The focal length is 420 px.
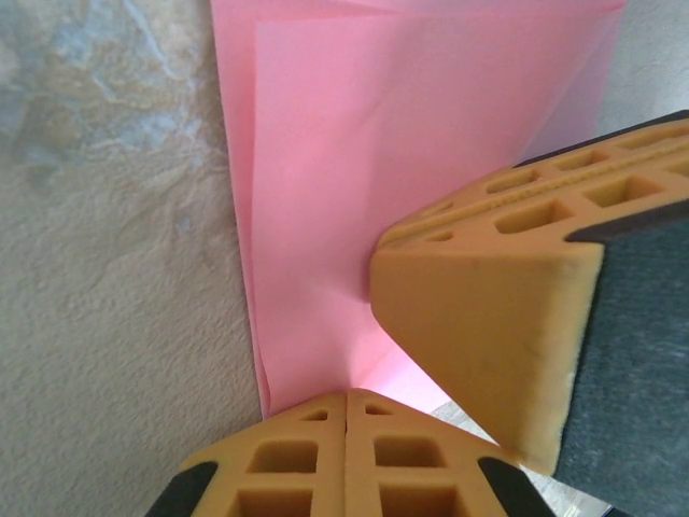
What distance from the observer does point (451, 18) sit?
7.1 centimetres

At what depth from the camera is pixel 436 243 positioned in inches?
2.67

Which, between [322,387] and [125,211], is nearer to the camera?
[125,211]

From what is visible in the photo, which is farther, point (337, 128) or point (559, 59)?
point (559, 59)

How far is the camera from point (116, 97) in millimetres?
49

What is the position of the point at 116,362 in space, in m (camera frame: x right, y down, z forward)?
(-0.033, 0.016, 0.061)

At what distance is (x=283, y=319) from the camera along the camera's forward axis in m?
0.075

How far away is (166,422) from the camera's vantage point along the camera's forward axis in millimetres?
70

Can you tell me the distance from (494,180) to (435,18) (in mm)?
33

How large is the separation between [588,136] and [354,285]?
77mm

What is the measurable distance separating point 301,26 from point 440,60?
28mm

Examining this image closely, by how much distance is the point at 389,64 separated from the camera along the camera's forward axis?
6.8 cm

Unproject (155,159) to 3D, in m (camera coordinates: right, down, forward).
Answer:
(-0.024, -0.012, 0.054)

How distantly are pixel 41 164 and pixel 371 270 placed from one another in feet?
0.173

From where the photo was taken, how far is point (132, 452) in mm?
69

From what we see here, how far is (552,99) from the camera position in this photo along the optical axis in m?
0.095

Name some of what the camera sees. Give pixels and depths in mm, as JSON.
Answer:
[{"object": "paper", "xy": [355, 194], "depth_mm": 74}]

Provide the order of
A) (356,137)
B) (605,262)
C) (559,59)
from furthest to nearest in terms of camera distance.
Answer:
(559,59) → (356,137) → (605,262)
